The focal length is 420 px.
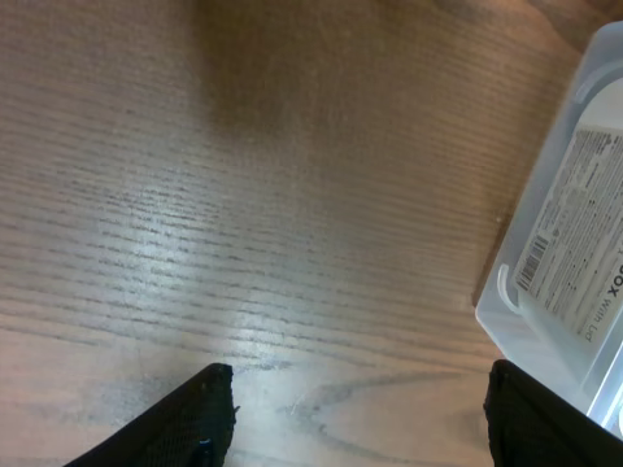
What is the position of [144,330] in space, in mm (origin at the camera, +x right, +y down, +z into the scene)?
(-77, 45, 205)

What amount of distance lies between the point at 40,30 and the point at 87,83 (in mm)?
20

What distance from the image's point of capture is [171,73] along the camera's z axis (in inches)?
6.56

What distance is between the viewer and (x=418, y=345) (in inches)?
9.28

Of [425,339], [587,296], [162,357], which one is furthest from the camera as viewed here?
[425,339]

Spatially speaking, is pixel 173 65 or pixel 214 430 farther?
pixel 173 65

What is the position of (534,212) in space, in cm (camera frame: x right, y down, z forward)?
(11.7, -1.1, 21.0)

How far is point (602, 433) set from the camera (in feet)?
0.189

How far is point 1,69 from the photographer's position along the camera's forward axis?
15.9 cm

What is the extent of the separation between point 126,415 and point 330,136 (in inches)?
6.73

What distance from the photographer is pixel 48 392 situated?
20.9 centimetres

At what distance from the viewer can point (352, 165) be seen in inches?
7.51

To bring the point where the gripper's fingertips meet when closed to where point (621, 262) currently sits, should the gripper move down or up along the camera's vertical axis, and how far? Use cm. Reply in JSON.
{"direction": "up", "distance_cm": 2.4}

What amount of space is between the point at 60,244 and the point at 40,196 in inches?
0.82

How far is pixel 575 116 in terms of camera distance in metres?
0.194

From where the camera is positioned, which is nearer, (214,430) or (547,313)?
(214,430)

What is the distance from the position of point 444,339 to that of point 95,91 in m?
0.207

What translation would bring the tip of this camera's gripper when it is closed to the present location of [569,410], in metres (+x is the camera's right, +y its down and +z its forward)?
(0.033, -0.005, -0.029)

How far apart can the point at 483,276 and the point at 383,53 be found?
5.10 inches

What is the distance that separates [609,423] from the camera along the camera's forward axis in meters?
0.137

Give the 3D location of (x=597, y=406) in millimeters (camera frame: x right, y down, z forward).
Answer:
(104, 63, 142)

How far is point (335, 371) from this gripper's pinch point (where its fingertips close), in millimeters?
145

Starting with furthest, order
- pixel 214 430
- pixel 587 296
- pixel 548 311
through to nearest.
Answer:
pixel 548 311
pixel 587 296
pixel 214 430

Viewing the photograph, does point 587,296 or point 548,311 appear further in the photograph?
point 548,311

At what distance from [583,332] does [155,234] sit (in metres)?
0.181

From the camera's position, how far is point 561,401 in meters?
0.069

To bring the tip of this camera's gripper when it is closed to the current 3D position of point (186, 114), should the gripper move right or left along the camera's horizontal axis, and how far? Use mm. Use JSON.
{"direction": "left", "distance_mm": 58}
